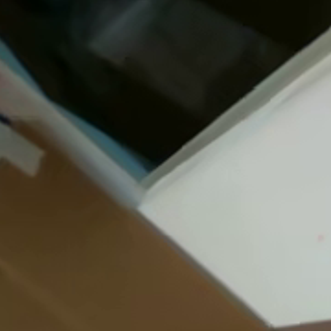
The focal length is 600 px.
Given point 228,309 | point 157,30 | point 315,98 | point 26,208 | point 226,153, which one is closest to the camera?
point 315,98

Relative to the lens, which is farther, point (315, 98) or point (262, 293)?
point (262, 293)

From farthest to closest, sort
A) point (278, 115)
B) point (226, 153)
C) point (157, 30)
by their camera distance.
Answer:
1. point (157, 30)
2. point (226, 153)
3. point (278, 115)

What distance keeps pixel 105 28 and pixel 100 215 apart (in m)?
0.318

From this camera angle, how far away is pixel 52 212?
41.04 inches

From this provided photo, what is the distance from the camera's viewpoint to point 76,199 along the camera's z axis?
3.492 ft

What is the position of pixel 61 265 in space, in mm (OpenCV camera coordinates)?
(-170, 169, 1019)

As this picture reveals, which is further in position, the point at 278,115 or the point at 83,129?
the point at 83,129

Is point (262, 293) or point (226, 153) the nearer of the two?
point (226, 153)

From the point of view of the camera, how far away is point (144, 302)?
3.445 feet

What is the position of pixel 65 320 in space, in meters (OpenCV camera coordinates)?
(-0.162, 0.257, 0.993)

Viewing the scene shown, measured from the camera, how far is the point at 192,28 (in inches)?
35.00

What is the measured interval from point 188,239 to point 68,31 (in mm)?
410

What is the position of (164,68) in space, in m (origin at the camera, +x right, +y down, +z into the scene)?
(0.002, -0.151, 0.961)

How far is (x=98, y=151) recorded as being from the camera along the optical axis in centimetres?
109.3

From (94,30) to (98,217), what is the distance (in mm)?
318

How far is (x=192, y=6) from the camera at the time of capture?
2.873 ft

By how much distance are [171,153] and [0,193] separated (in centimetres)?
29.1

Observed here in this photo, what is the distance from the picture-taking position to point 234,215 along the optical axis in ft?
3.014

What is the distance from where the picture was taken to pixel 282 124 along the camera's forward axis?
70.5cm

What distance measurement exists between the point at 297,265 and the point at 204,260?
0.752 feet

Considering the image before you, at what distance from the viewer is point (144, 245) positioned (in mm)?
1084

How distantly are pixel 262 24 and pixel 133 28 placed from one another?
0.274 metres
